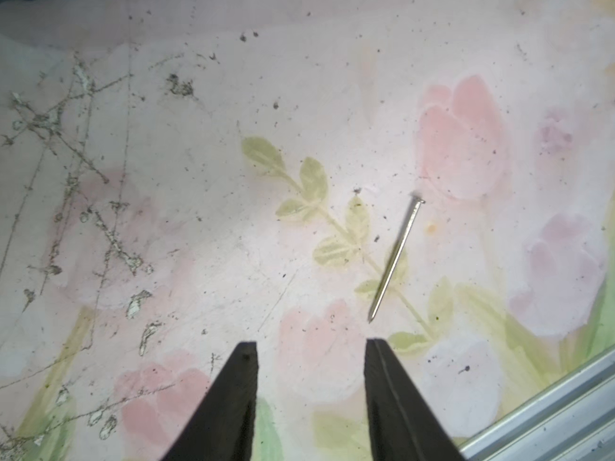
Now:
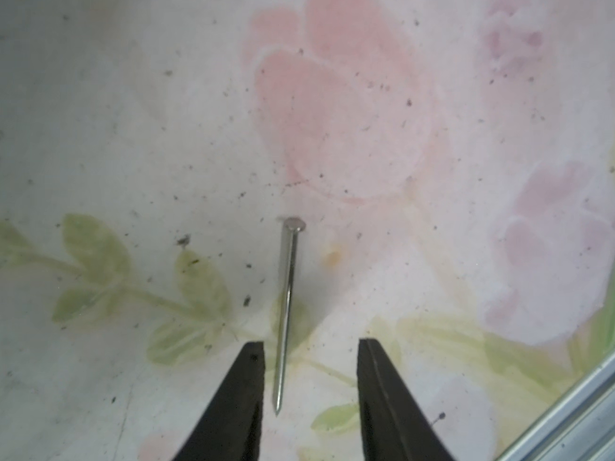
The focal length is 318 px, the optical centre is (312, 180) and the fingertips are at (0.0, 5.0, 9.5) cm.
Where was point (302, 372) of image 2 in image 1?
[392, 299]
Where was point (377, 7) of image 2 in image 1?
[490, 98]
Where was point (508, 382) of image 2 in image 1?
[515, 359]
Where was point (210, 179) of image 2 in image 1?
[382, 161]
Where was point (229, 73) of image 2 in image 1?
[409, 110]
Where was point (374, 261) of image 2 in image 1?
[452, 239]
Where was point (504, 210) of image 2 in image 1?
[534, 233]
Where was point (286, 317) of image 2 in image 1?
[396, 258]
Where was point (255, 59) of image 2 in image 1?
[424, 107]
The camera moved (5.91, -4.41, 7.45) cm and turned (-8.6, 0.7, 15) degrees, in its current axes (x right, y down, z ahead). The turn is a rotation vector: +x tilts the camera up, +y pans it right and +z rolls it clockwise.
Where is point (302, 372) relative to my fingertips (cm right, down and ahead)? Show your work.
Same point in image 1: (392, 299)
Lens distortion: small
Corrected for the turn = (392, 299) rotated by (8.6, -0.7, -15) degrees = (406, 225)
Parallax in y = 225 - 372 = -147 px
Pixels from centre = 225 - 180 = 45 px
Depth = (focal length · move down - pixels from centre · move ahead) / parallax = (318 · (-4.41) - 45 · 7.45) / (-147) = (-1402.38 - 335.25) / (-147) = -1737.63 / (-147) = 11.8 cm
Right of the camera ≈ -0.4 cm
Down from the camera ≈ 6.7 cm
From the fingertips = (right, down, depth) - fingertips = (-0.4, 6.7, 11.8) - (0.0, 5.0, 9.5) = (-0.4, 1.7, 2.3) cm
If I closed now, would that point be between the fingertips? no
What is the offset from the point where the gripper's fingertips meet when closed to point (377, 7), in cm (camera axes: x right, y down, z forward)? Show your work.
Same point in image 1: (490, 98)
Lens distortion: small
Corrected for the turn = (490, 98) rotated by (8.6, -0.7, -15) degrees = (461, -1)
Parallax in x = 461 - 377 = 84 px
Pixels from centre = 461 - 312 = 149 px
Depth = (focal length · move right - pixels from centre · move ahead) / parallax = (318 · 5.91 - 149 · 7.45) / 84 = (1879.38 - 1110.05) / 84 = 769.33 / 84 = 9.2 cm
Right of the camera ≈ 1.9 cm
Down from the camera ≈ -4.7 cm
From the fingertips = (right, down, depth) - fingertips = (1.9, -4.7, 9.2) - (0.0, 5.0, 9.5) = (1.9, -9.7, -0.3) cm
If I closed now, would that point be between the fingertips? no
